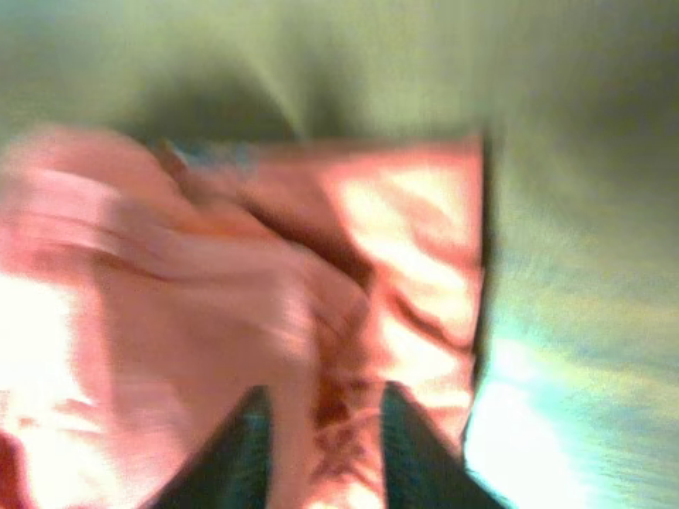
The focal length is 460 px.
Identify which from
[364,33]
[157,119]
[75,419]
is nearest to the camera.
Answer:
[75,419]

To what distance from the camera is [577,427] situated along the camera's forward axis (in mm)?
169

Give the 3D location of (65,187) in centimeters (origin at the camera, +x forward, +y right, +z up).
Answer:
(16.2, -10.0, 2.4)

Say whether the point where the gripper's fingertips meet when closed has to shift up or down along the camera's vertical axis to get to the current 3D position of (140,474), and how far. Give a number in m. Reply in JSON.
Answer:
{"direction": "down", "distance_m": 0.036}

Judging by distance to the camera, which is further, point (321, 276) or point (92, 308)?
point (321, 276)

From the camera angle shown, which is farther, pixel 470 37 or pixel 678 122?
pixel 470 37

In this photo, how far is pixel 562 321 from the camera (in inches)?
6.64

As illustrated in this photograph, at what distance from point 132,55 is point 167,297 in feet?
0.52

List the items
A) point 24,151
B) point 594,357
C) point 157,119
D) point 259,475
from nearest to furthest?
point 259,475
point 594,357
point 157,119
point 24,151

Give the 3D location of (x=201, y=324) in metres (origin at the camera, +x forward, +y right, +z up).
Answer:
(0.163, -0.050, -0.025)

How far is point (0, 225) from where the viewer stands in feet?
0.51

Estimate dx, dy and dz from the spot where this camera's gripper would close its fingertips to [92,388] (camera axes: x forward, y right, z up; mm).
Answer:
(45, -74, -7)

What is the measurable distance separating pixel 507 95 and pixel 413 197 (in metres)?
0.05

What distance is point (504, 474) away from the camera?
18.0 centimetres

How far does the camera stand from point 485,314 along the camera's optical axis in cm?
17.9

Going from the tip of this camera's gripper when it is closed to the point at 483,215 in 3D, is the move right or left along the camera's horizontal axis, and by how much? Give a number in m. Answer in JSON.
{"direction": "right", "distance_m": 0.058}

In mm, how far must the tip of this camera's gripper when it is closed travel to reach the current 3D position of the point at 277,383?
80

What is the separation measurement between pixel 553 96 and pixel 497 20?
36mm

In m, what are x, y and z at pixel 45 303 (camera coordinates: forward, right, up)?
(0.144, -0.095, -0.016)

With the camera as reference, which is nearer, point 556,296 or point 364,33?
point 556,296

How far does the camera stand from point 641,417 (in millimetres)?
160

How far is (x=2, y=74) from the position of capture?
0.966ft

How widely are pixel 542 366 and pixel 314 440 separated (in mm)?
94

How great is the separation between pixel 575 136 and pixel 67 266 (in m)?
0.18

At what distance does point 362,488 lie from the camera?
7.81 inches

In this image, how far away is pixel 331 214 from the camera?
0.20m

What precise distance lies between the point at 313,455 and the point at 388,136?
0.14 m
